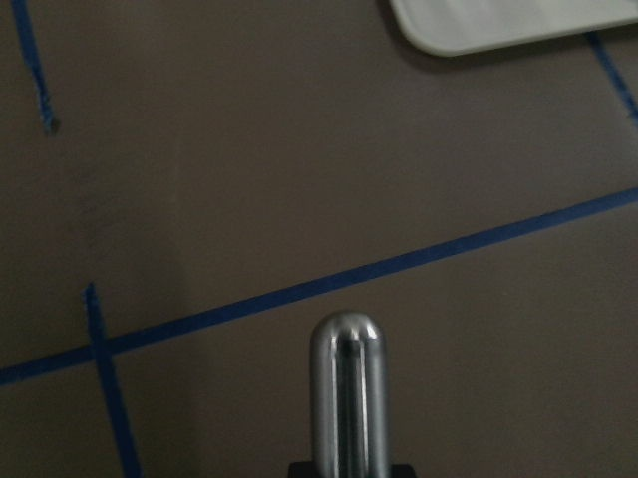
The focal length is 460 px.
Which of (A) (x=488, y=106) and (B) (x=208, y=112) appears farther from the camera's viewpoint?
(A) (x=488, y=106)

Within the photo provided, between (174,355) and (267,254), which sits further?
(267,254)

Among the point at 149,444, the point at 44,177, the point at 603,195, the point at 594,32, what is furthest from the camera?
the point at 594,32

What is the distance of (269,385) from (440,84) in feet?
0.833

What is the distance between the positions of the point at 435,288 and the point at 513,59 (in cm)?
20.1

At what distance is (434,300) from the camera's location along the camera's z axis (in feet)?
1.032

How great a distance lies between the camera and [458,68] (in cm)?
36.1

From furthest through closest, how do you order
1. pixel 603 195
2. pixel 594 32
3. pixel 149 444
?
pixel 594 32, pixel 603 195, pixel 149 444

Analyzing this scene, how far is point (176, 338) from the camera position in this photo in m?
0.291

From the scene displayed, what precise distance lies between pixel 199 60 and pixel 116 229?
0.139 metres

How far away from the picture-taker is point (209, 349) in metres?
0.291

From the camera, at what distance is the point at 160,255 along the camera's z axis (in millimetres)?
303

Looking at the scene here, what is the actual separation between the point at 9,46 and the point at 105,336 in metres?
0.222

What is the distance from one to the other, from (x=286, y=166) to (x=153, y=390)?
170 millimetres

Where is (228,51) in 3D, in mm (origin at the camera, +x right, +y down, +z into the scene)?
(-68, -142, 345)

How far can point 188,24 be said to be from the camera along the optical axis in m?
0.348

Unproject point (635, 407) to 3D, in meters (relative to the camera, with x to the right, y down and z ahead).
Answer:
(0.212, 0.112, 0.309)

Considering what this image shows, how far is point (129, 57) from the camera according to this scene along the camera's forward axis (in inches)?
13.25

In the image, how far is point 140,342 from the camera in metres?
0.288

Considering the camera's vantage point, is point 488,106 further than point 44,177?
Yes

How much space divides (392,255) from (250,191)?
10.7cm

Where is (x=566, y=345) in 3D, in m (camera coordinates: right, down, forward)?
(0.168, 0.071, 0.316)

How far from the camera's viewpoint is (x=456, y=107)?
354 millimetres
